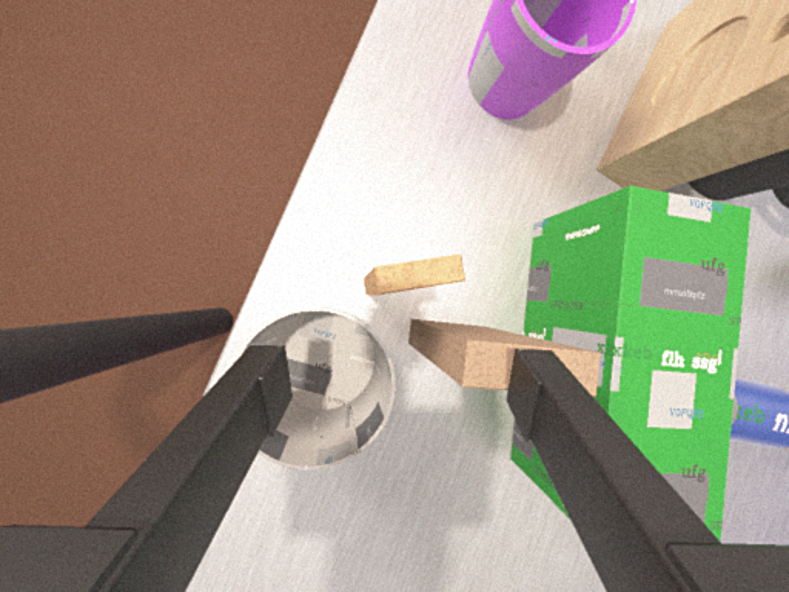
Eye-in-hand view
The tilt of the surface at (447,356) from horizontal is 90 degrees.
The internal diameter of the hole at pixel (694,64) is 5 centimetres.
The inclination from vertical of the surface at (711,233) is 90 degrees.
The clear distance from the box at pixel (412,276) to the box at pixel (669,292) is 8 centimetres.
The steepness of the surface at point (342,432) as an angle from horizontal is 87 degrees.
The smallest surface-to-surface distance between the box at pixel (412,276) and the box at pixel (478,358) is 2 centimetres.
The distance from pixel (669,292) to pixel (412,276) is 13 centimetres.
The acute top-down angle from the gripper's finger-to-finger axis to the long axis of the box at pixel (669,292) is 85 degrees.
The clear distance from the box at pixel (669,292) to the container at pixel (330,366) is 10 centimetres.
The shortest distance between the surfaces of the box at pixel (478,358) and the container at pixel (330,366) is 2 centimetres.
